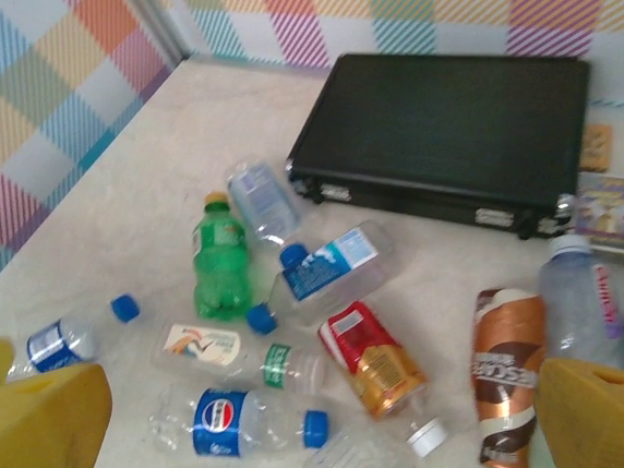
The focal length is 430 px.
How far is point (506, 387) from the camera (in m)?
0.32
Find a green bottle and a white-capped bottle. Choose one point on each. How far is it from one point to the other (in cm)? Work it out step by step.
Green bottle: at (222, 255), depth ≈ 45.8 cm
White-capped bottle: at (243, 361), depth ≈ 38.7 cm
Difference in the image plane ≈ 9.7 cm
Depth difference = 45.8 − 38.7 = 7.1 cm
Distance = √(difference in the image plane² + depth difference²) = √(9.7² + 7.1²) = 12.0 cm
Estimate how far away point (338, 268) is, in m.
0.41
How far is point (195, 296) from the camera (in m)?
0.45
